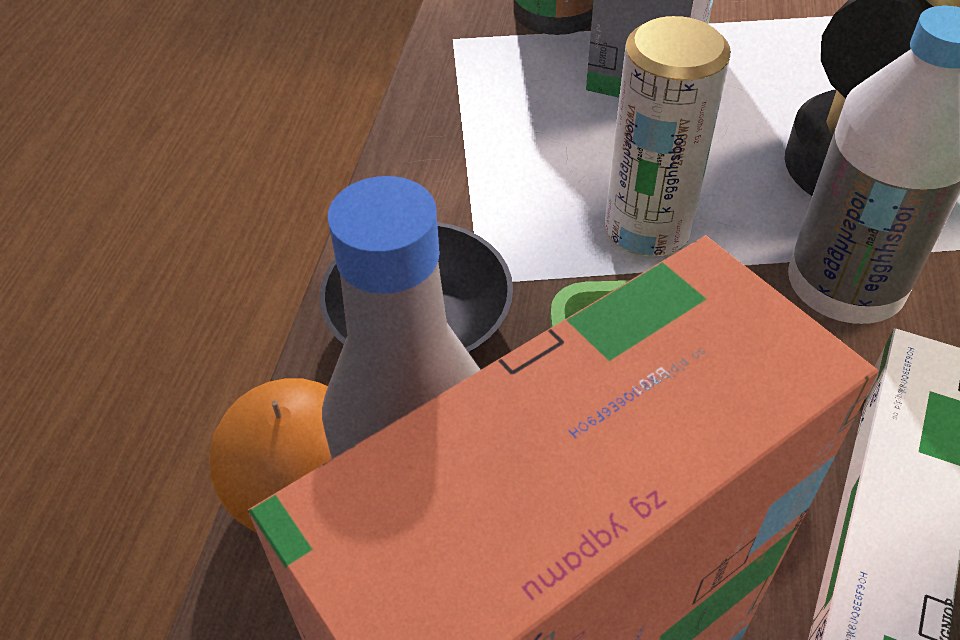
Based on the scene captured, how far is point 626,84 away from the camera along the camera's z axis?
488mm

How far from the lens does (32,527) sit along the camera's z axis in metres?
1.35

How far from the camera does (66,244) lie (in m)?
1.71

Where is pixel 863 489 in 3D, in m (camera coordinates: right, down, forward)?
(0.171, 0.076, 0.419)

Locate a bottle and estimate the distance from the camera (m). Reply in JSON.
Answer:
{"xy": [885, 181], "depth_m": 0.455}

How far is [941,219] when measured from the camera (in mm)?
476

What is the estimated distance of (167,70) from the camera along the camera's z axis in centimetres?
205.4

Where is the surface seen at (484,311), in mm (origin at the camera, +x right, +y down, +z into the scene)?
(3, -5, 527)

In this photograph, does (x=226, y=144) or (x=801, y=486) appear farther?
(x=226, y=144)

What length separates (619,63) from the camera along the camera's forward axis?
0.64 meters

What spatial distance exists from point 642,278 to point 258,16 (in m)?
2.10

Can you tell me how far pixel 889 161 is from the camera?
44.7 centimetres

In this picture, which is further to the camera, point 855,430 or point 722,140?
point 722,140

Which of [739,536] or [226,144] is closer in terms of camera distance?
[739,536]

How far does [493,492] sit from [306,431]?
190 mm

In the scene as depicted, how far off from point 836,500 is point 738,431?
24.3 centimetres

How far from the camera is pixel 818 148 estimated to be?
0.57m

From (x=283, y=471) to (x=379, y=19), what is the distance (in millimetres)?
1928
